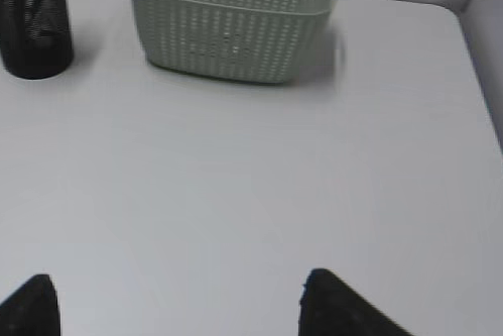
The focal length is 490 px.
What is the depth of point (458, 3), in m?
0.629
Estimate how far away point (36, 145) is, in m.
0.455
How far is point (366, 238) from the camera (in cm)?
40.6
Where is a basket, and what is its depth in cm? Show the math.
Pixel: (239, 32)
Edge pixels: (138, 34), (319, 34)
Size in the image = 319 − 138 = 181 px
Actual size ≈ 17.6 cm
Depth = focal length × actual size / size in the image = 490 × 17.6 / 181 = 47.6 cm
